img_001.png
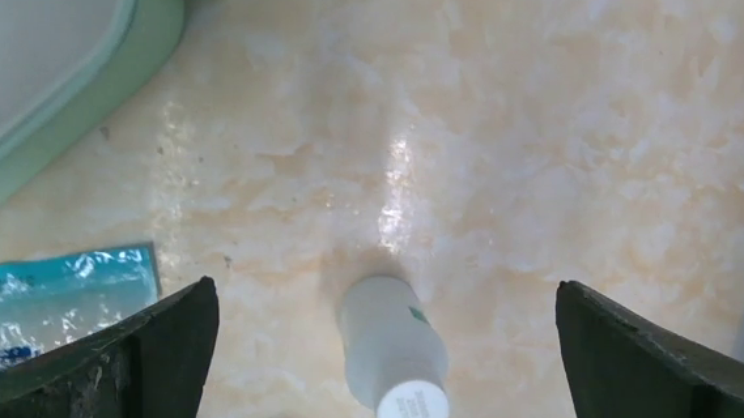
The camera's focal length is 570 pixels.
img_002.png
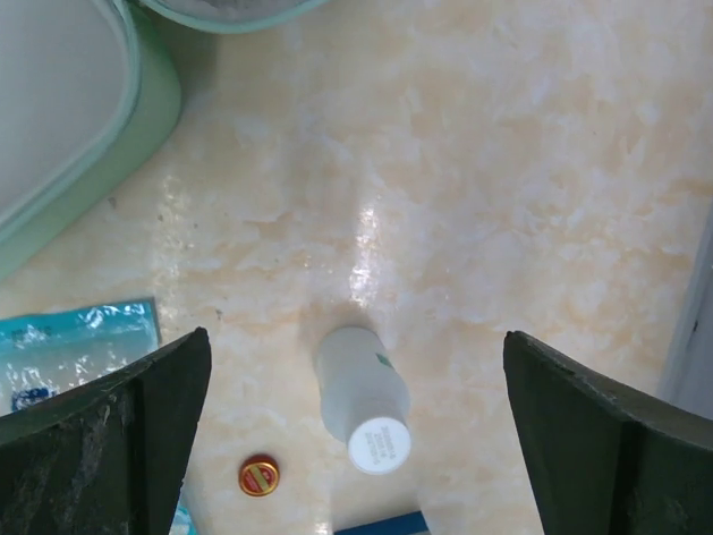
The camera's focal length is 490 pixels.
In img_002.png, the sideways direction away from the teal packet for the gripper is right.
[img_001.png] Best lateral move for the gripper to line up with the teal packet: left.
